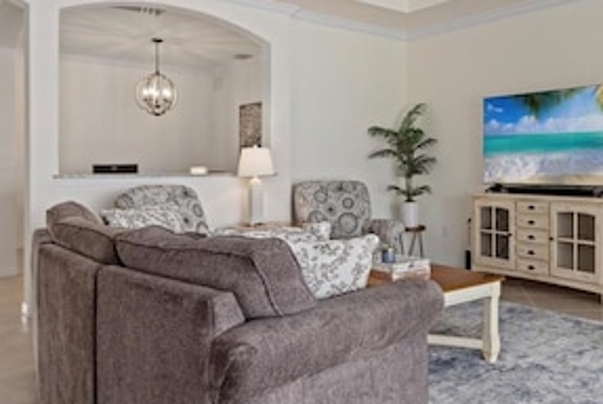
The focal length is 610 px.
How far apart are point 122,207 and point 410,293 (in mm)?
3283

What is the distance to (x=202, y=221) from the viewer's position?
203 inches

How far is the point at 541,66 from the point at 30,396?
4.64 m

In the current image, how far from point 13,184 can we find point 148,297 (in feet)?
19.1

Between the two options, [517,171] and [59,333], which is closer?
[59,333]

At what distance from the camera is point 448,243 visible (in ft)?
21.2

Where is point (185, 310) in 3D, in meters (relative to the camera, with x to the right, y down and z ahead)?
(-0.31, 0.31, 1.83)

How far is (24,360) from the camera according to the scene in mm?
3949

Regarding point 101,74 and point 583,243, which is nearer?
point 583,243

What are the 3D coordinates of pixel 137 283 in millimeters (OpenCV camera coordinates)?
(-502, 254, 2072)

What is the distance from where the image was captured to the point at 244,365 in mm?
1652

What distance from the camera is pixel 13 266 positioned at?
6917mm

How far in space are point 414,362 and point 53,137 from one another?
3.44 metres

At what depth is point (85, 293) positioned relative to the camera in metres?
2.39

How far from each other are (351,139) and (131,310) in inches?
180

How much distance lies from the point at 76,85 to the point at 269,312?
7.84 meters

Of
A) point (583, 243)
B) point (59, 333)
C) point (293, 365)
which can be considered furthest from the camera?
point (583, 243)

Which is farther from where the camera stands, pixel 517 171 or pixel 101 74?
pixel 101 74

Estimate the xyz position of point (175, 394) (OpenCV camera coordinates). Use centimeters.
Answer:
(-35, 56, 188)

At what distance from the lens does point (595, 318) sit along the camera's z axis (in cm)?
418

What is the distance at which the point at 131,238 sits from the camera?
7.55ft

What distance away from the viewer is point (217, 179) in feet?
18.3

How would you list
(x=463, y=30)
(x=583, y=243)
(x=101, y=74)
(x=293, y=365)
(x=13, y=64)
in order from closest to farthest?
(x=293, y=365)
(x=583, y=243)
(x=463, y=30)
(x=13, y=64)
(x=101, y=74)
